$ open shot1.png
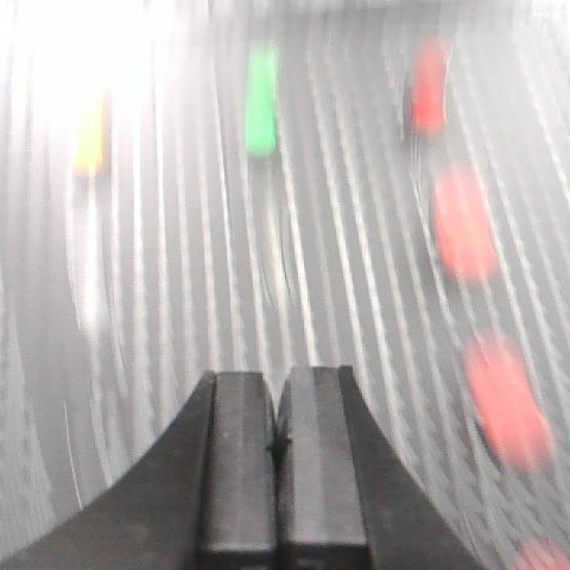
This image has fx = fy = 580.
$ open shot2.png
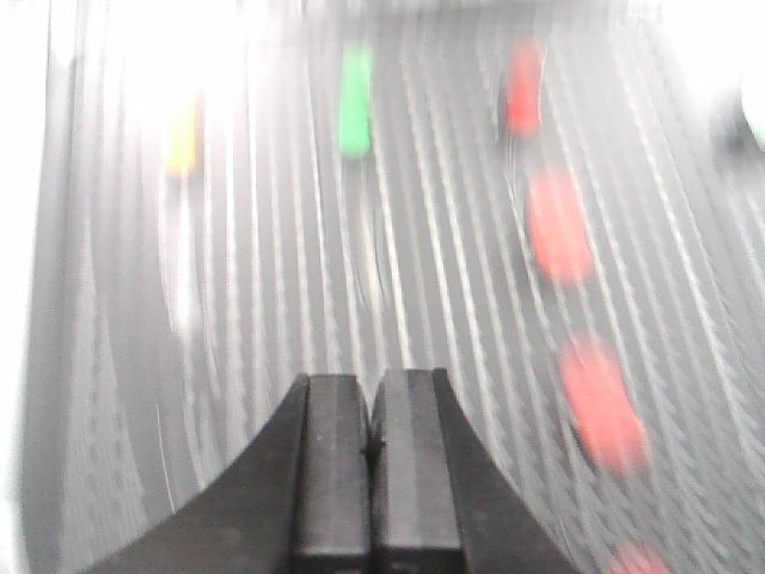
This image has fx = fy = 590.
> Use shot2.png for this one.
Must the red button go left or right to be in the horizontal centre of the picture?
left
